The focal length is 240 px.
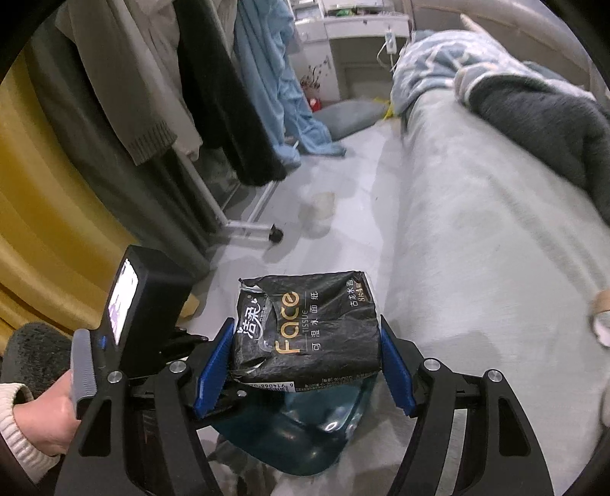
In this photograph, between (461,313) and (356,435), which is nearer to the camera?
(461,313)

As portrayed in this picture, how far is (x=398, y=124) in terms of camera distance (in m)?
1.091

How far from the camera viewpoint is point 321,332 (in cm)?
10.0

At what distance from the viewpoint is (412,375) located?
0.069 m

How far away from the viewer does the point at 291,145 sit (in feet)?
3.506

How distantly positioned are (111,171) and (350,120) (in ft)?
3.695

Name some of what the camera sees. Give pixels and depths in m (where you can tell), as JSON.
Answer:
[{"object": "bin", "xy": [290, 439], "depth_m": 0.405}, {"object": "dark blanket", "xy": [541, 118]}, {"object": "black tissue pack", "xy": [309, 328], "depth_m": 0.101}, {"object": "yellow curtain", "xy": [42, 214]}]

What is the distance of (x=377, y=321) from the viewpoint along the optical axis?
10.2 centimetres

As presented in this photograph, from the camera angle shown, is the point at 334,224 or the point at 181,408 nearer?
the point at 181,408

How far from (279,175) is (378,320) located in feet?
1.511

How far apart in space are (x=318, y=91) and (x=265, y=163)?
1.178 meters

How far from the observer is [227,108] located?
36.6 cm

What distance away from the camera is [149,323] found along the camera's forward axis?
0.098 m

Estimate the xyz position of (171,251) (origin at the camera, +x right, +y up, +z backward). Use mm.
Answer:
(-402, 18, -629)

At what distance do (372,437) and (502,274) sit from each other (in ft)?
0.528

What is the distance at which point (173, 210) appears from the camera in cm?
66.1

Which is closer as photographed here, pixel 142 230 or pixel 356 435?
pixel 356 435

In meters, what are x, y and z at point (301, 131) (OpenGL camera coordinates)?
(-0.013, 0.626, -1.049)
